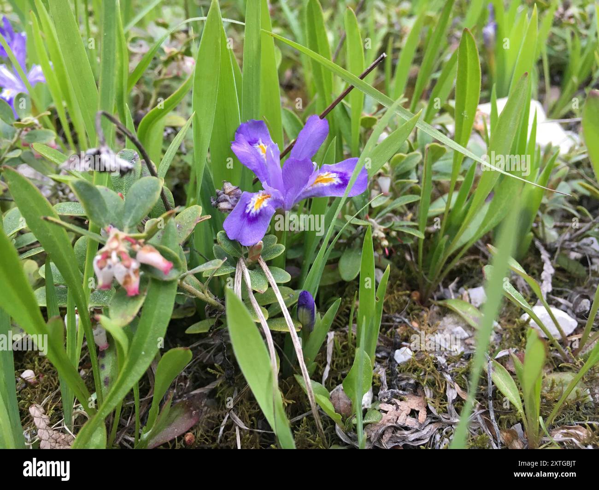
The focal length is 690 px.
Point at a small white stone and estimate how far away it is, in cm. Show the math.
Location: (549, 323)
Edges: (523, 314), (576, 326)
Apparent size = sqrt((576 - 523)**2 + (326 - 314)**2) = 54 px
True size ~ 1.9 cm
Depth = focal length * true size / apparent size = 690 * 1.9 / 54 = 24.3 cm
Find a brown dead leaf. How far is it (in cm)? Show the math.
Location: (48, 431)
Edges: (29, 406), (63, 448)
Apparent size = sqrt((63 - 29)**2 + (448 - 406)**2) = 54 px
True size ~ 1.6 cm
Depth = focal length * true size / apparent size = 690 * 1.6 / 54 = 20.4 cm
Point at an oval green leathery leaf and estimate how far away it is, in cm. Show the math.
Location: (321, 398)
Edges: (299, 374), (343, 426)
Apparent size = sqrt((343 - 299)**2 + (426 - 374)**2) = 68 px
True size ~ 1.9 cm
Depth = focal length * true size / apparent size = 690 * 1.9 / 68 = 19.3 cm
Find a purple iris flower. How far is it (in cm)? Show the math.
Location: (284, 177)
Edges: (225, 220), (357, 159)
Apparent size = sqrt((357 - 225)**2 + (220 - 159)**2) = 145 px
True size ~ 4.4 cm
Depth = focal length * true size / apparent size = 690 * 4.4 / 145 = 20.9 cm
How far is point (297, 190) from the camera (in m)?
0.211
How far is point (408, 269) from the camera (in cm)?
26.3
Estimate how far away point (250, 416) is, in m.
0.216
